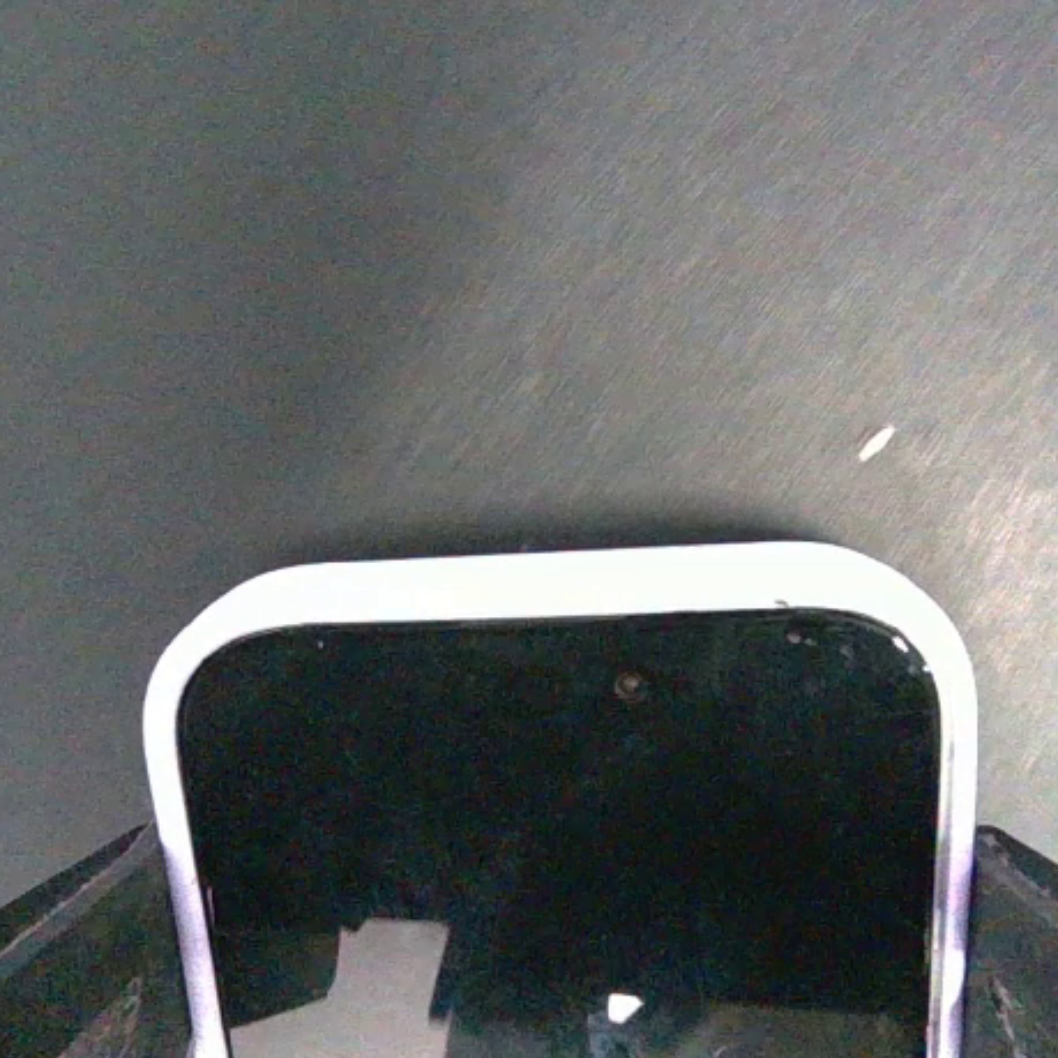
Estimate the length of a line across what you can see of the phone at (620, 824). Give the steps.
True size: about 7.6 cm
Opposite edges: (157, 824), (973, 824)
Apparent size = 973 - 157 = 816 px
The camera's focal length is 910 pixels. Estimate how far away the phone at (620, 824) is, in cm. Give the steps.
Distance from the camera = focal length * true size / apparent size = 910 * 7.6 / 816 = 8.5 cm
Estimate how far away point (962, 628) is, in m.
0.092
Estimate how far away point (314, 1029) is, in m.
0.087
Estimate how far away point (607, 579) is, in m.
0.082
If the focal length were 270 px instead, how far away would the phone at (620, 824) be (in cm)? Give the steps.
Distance from the camera = focal length * true size / apparent size = 270 * 7.6 / 816 = 2.5 cm
